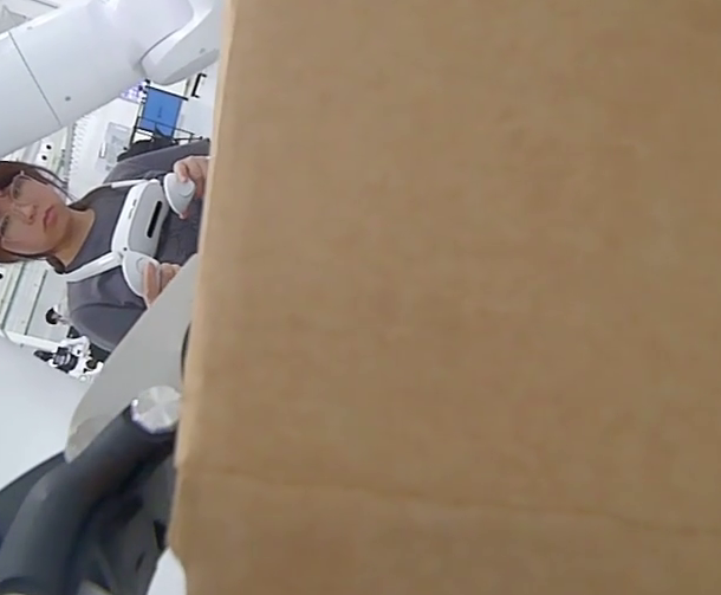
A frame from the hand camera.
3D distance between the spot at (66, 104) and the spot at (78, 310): 24 inches.
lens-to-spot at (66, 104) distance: 15 inches.
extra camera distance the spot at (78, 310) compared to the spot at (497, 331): 33 inches.
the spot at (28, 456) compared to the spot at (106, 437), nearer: The spot at (106, 437).
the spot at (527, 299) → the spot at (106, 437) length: 2 inches.
